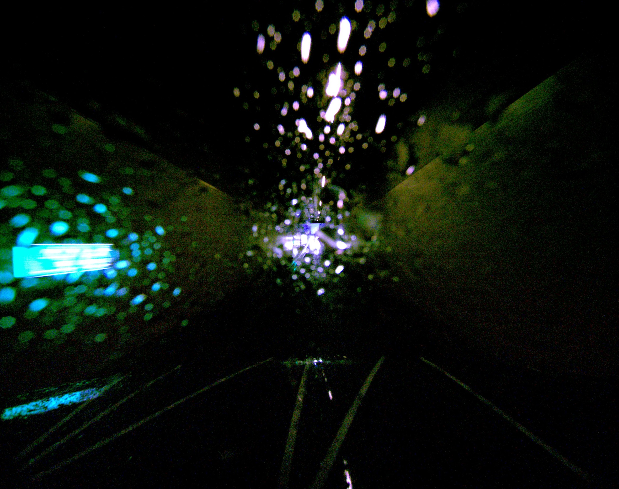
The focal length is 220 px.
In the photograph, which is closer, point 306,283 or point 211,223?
point 211,223

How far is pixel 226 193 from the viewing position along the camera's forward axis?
253 inches

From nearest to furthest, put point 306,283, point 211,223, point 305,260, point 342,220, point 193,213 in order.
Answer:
point 193,213
point 211,223
point 306,283
point 342,220
point 305,260

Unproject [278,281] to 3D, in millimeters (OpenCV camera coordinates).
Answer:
(-1446, 1513, 9650)

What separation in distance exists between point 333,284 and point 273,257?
5.90 metres

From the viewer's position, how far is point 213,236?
5.60 metres

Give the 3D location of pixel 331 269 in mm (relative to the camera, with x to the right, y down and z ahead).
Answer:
(1262, 1360, 12990)

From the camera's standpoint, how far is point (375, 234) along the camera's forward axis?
7.99m

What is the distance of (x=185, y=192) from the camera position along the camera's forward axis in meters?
4.41

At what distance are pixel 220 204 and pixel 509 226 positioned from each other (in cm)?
596

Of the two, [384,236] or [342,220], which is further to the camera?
[342,220]

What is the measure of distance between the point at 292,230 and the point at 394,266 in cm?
1895

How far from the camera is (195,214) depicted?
15.6ft

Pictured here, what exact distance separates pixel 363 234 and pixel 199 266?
724cm

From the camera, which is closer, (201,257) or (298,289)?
(201,257)

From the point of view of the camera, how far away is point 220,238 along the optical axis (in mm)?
6024

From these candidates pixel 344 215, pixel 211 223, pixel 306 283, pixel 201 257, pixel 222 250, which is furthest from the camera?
pixel 344 215

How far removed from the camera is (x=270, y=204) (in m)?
12.7

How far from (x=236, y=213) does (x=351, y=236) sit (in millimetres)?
7986

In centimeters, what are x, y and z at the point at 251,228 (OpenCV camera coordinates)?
(-241, -73, 877)

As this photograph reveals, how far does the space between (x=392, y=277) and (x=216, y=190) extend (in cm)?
541

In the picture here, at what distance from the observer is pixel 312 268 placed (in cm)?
1379

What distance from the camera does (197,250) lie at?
4.86m
